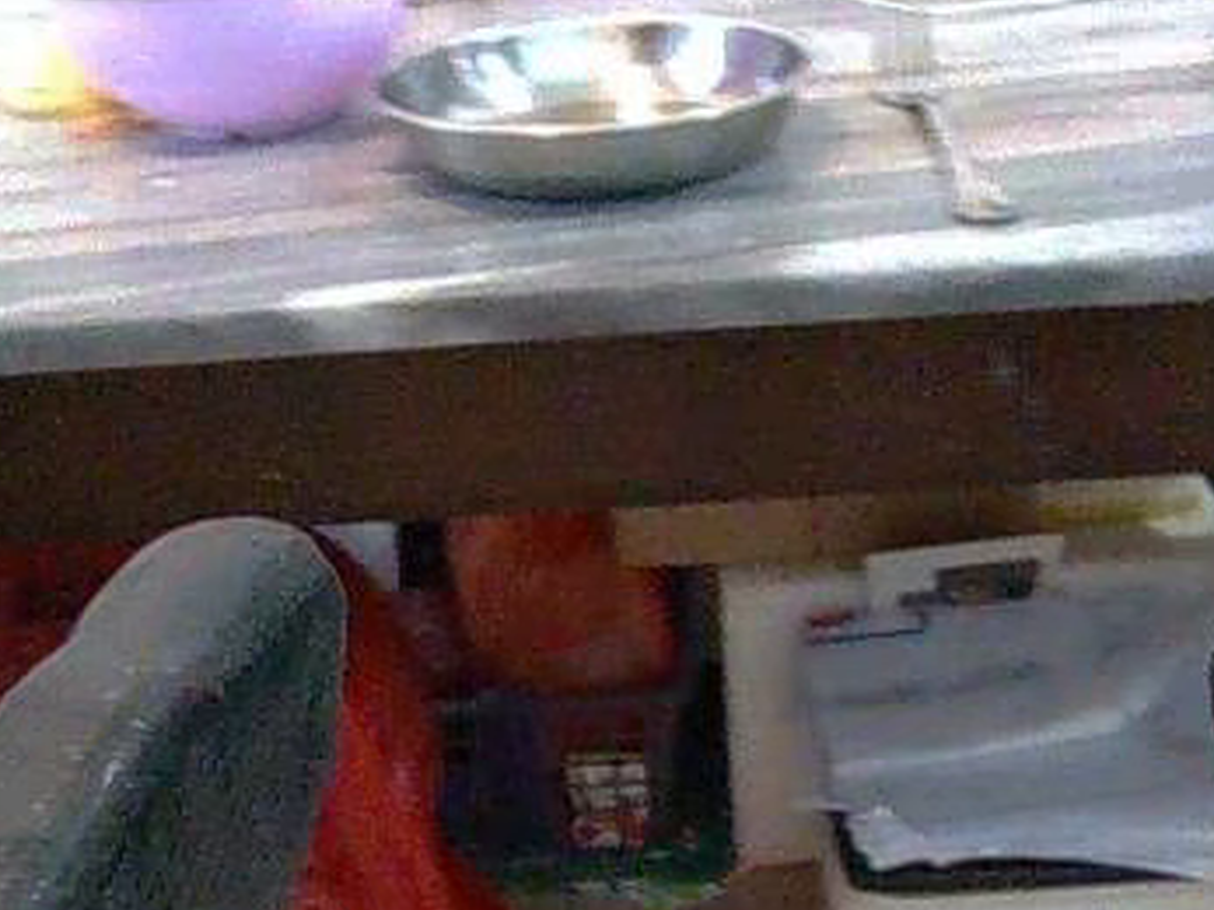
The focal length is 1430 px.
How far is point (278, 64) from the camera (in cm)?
51.4
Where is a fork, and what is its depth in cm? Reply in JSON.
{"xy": [914, 64], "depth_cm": 58.7}
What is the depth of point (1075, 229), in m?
0.42
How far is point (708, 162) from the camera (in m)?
0.46
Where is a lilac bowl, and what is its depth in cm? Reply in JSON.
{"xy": [236, 29], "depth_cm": 49.8}
